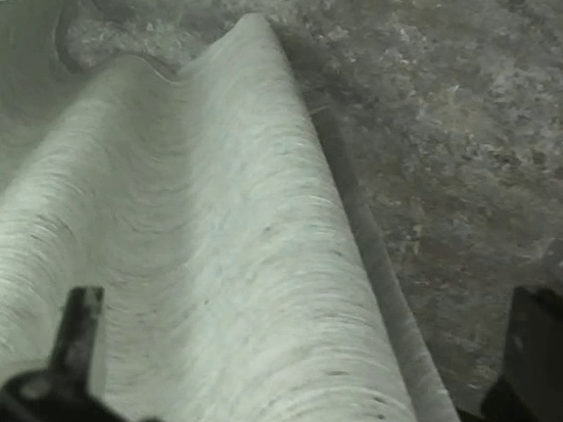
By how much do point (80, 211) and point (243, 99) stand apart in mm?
338

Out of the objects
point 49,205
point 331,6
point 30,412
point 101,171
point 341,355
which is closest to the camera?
point 30,412

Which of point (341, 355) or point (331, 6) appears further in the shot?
point (331, 6)

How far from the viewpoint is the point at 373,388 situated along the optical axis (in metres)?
0.337

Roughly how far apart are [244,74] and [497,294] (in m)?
0.978

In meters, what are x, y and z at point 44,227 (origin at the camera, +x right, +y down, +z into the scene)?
(-0.147, 0.010, 0.451)

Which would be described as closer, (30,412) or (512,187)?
(30,412)

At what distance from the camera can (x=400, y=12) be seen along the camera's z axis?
4.806ft

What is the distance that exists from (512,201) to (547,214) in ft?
0.250

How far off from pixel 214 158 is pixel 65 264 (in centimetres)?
32.0

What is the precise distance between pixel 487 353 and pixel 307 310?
1432 mm

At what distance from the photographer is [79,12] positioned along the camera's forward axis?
1426 mm

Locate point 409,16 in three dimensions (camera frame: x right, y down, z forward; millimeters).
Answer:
(233, -364, 1469)

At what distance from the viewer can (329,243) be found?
0.453 meters

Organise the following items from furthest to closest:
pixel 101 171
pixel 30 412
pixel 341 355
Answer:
pixel 101 171
pixel 341 355
pixel 30 412

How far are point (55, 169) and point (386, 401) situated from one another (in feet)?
1.069

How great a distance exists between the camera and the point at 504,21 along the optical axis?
1.488 metres

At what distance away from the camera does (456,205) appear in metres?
1.609

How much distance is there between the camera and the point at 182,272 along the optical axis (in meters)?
0.567

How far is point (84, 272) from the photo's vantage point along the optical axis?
48.7 centimetres

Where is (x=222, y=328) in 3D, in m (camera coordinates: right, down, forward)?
(-0.034, 0.068, 0.431)

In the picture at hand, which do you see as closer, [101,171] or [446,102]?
[101,171]

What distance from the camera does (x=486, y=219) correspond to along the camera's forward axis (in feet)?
5.324
